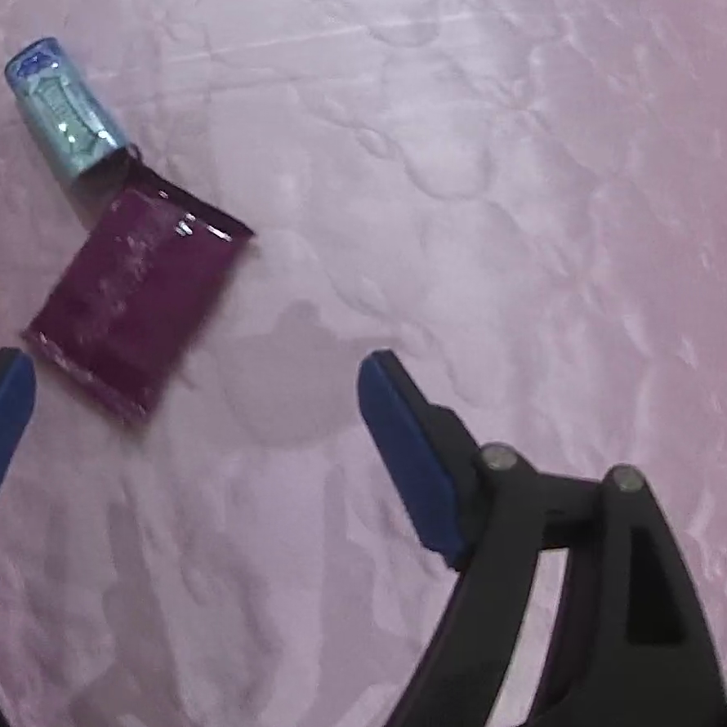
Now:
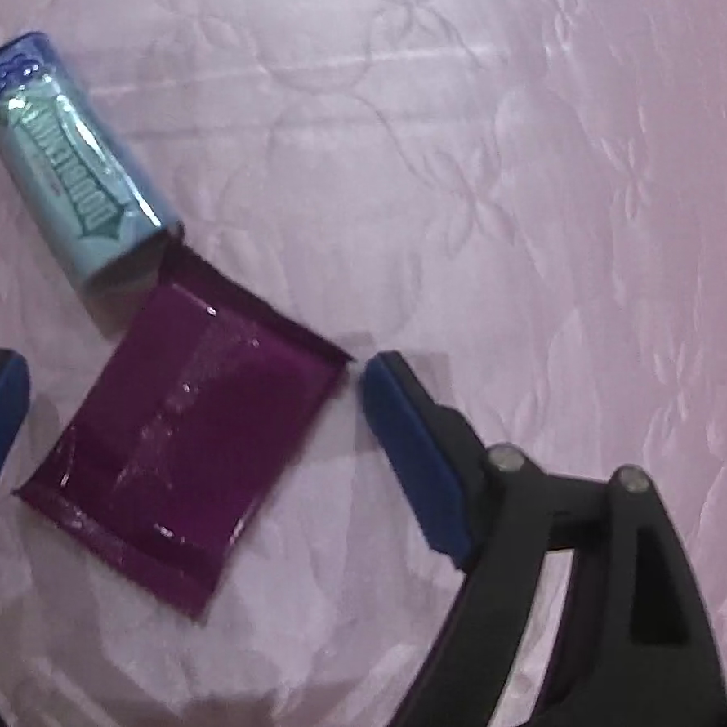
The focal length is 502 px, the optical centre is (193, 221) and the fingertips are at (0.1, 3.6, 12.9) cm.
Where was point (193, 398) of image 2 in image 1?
[142, 262]
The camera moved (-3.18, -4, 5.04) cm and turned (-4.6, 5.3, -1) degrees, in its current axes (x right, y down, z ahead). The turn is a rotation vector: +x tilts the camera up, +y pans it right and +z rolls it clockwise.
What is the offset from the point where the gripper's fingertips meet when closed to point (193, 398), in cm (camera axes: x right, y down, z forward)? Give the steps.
Same point in image 1: (142, 262)
Lens distortion: small
Without the rotation = (142, 262) rotated by (4.6, -5.3, 1) degrees = (94, 221)
Shift in y = 221 - 398 = -177 px
Pixels from centre = 221 - 221 = 0 px
Depth = (focal length * move down - pixels from centre * move ahead) / shift = (502 * (-4) - 0 * 5.04) / (-177) = (-2008 - 0) / (-177) = -2008 / (-177) = 11.3 cm
Right of the camera ~ 0.0 cm
Down from the camera ~ 4.2 cm
Offset = (right, down, depth) - fingertips = (0.0, 4.2, 11.3) - (0.1, 3.6, 12.9) = (-0.1, 0.6, -1.6) cm
Between the fingers? yes
